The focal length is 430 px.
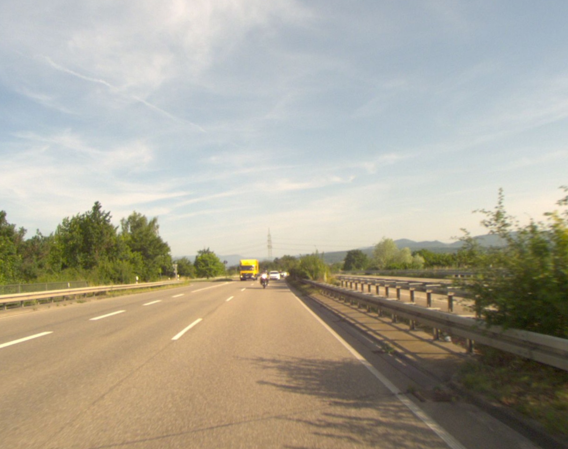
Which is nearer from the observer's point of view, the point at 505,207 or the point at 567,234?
the point at 567,234

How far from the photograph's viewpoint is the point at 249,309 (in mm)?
17385

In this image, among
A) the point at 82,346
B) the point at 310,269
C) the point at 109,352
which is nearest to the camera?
the point at 109,352

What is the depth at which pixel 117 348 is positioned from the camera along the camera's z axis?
8.90 metres

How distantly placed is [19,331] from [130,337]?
13.5ft

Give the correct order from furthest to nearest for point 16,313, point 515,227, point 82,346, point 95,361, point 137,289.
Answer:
point 137,289
point 16,313
point 82,346
point 95,361
point 515,227

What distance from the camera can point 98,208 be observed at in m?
43.4

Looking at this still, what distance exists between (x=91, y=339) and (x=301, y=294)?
54.6 feet

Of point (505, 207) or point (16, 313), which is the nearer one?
point (505, 207)

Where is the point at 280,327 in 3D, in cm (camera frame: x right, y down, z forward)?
(-17, 292, 1176)

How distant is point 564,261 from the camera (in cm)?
437

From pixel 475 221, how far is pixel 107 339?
8598 mm

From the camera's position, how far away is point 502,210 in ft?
19.2

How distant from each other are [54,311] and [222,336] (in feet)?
38.5

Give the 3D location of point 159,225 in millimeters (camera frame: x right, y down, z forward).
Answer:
(-18962, 276, 63305)

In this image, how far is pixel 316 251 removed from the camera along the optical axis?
34.7 metres

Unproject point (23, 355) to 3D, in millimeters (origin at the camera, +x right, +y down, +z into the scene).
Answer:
(-5510, 2728, 8365)

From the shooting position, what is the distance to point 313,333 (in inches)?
415

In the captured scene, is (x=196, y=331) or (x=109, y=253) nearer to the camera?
(x=196, y=331)

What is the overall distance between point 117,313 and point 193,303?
16.5ft

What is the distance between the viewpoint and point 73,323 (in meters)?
13.4

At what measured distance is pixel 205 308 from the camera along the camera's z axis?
18095mm

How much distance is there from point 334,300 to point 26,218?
2662cm
